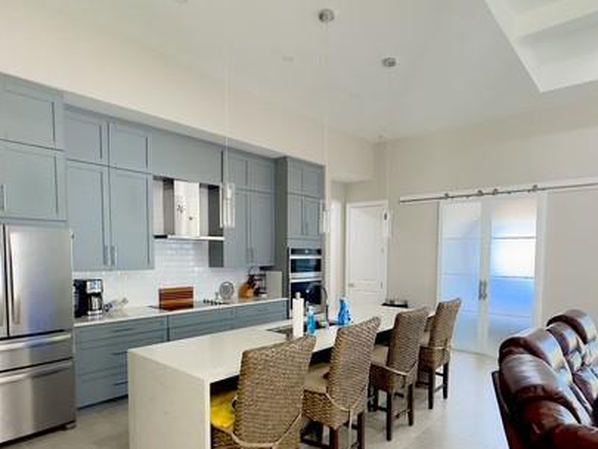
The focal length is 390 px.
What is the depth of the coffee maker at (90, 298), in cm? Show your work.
Opposite edges: (87, 278), (87, 316)
True size ≈ 35.3 cm
Size in the image = 316 − 278 = 38 px
Distance = focal length × true size / size in the image = 390 × 35.3 / 38 = 362.3 cm
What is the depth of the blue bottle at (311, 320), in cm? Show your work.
Opposite edges: (311, 306), (311, 334)
True size ≈ 21.5 cm
Size in the image = 334 − 306 = 28 px
Distance = focal length × true size / size in the image = 390 × 21.5 / 28 = 299.5 cm
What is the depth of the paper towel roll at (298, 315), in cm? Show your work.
Opposite edges: (296, 293), (299, 337)
True size ≈ 30.7 cm
Size in the image = √((299 − 296)² + (337 − 293)²) = 44 px
Distance = focal length × true size / size in the image = 390 × 30.7 / 44 = 272.1 cm
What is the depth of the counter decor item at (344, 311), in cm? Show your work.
Opposite edges: (342, 297), (342, 326)
True size ≈ 24.4 cm
Size in the image = 326 − 297 = 29 px
Distance = focal length × true size / size in the image = 390 × 24.4 / 29 = 328.1 cm
